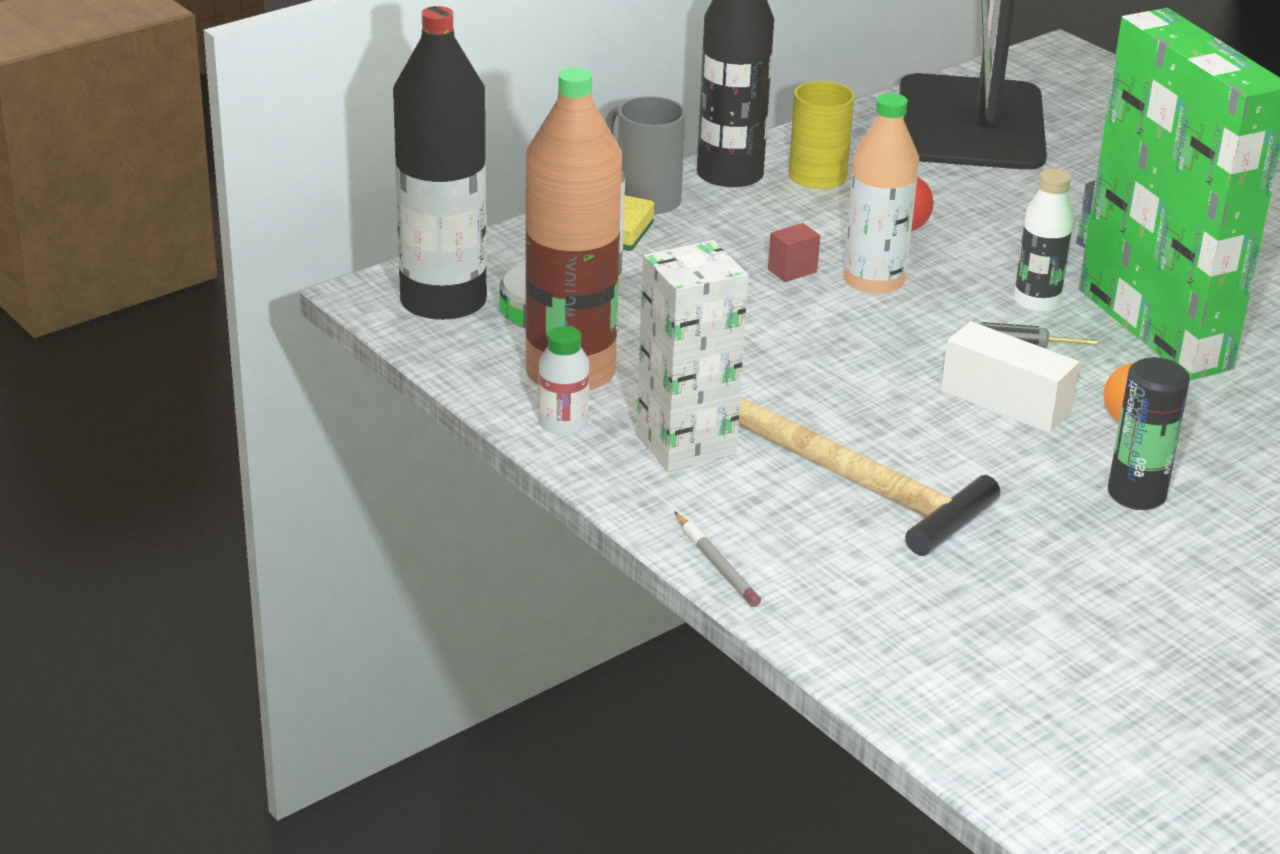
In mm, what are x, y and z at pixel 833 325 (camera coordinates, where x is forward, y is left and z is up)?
(2277, -195, 102)

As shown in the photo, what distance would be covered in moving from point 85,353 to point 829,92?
65.42 inches

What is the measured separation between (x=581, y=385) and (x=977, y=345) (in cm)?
38.1

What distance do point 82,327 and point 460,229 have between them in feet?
5.73

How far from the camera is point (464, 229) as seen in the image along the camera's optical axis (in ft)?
7.26

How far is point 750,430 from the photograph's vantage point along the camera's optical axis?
2.11 metres

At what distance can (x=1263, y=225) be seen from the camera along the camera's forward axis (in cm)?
213.9

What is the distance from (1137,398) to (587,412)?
502mm

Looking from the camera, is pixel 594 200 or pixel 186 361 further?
pixel 186 361

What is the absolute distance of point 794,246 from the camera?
7.630 ft

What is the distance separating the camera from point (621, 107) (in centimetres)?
243.2

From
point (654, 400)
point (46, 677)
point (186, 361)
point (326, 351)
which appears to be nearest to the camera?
point (654, 400)

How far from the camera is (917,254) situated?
7.883 feet

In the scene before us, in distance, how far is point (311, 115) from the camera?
236.2cm

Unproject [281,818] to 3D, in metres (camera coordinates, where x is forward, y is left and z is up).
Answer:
(2.838, 0.450, -0.491)

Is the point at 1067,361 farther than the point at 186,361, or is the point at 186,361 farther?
the point at 186,361

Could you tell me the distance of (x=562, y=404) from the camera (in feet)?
6.83
